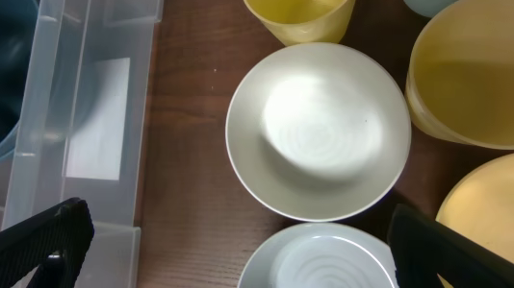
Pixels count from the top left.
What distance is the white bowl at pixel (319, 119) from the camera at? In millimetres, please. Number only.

248

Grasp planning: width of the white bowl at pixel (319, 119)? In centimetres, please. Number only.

11.8

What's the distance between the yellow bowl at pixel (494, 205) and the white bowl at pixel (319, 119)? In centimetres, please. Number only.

12.5

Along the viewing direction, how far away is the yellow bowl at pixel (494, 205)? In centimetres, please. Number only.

20.1

